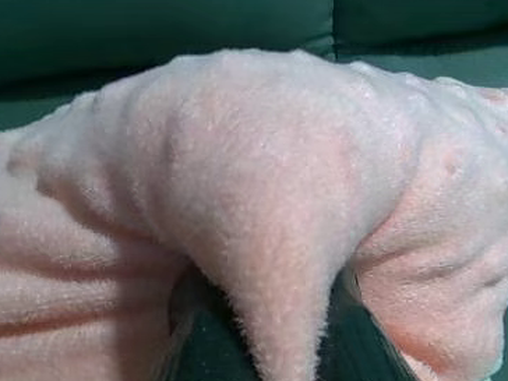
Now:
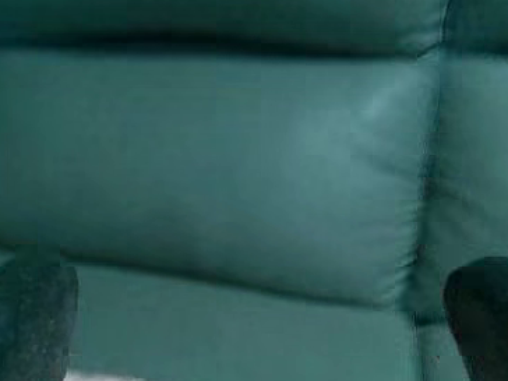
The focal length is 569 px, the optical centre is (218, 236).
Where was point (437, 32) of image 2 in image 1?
[328, 39]
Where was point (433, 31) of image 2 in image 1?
[324, 38]
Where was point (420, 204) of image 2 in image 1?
hidden
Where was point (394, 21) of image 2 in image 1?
[289, 35]
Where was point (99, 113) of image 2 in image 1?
hidden
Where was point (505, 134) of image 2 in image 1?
hidden
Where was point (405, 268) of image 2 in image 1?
hidden
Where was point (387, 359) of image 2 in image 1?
hidden
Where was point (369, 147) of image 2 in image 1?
hidden
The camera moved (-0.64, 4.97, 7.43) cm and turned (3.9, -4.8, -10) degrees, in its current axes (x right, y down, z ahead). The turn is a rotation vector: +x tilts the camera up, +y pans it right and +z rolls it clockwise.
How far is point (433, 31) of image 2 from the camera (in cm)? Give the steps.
Same point in image 1: (324, 38)
Lens distortion: small
Corrected for the turn = (324, 38) rotated by (-3.9, 4.8, 10) degrees = (401, 102)
Shift in y = 102 - 31 = 71 px
Pixels from centre = 102 - 236 = -134 px
Depth = (focal length * move down - pixels from centre * move ahead) / shift = (569 * 4.97 - (-134) * 7.43) / 71 = (2827.93 - (-995.62)) / 71 = 3823.55 / 71 = 53.9 cm
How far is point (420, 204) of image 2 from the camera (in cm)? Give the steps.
Same point in image 1: hidden, so can't triangulate
Depth by eye ≈ 56.0 cm
